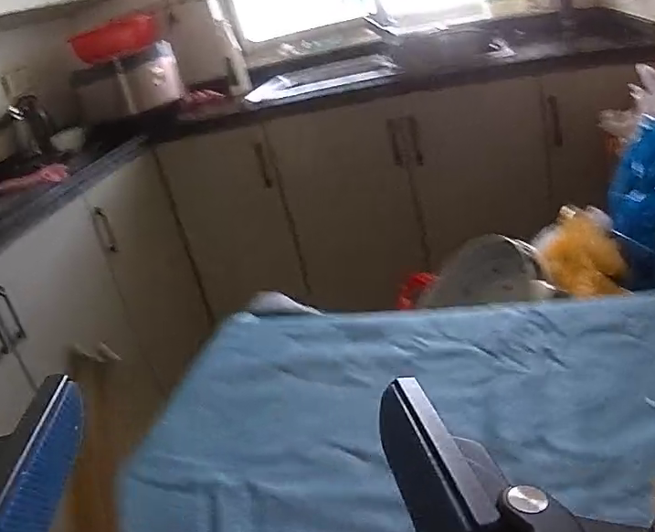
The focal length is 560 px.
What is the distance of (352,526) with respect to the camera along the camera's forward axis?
0.341 m

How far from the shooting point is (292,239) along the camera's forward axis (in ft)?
5.256

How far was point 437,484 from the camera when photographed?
9.1 centimetres

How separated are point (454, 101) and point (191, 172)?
2.490 feet

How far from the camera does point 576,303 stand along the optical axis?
0.498m

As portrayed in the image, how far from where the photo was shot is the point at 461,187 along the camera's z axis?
4.638ft

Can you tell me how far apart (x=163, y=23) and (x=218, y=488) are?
1901 mm

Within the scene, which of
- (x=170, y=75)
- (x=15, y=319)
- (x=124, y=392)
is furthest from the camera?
(x=170, y=75)

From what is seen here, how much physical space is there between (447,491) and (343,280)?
1.547 metres

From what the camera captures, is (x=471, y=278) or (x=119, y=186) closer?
(x=471, y=278)

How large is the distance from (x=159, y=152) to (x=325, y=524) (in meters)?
1.385

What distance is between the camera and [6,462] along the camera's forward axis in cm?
8.1

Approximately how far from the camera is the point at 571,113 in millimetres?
1251

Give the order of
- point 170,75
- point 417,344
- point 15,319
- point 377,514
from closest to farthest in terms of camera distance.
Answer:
point 377,514, point 417,344, point 15,319, point 170,75

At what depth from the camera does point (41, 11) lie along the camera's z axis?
1.482m

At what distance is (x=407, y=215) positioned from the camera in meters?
1.486

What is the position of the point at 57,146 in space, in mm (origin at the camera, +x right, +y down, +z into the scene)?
(-825, -368, 1556)

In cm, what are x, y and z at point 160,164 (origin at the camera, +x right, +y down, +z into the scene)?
(-48.2, -29.7, 156.2)

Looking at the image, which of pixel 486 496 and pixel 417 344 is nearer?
pixel 486 496

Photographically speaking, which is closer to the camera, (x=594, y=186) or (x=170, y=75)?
(x=594, y=186)

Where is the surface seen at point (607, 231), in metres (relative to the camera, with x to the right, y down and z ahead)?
(0.436, -0.047, 0.789)

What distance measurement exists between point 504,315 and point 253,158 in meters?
1.107

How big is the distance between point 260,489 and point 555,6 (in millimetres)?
1711
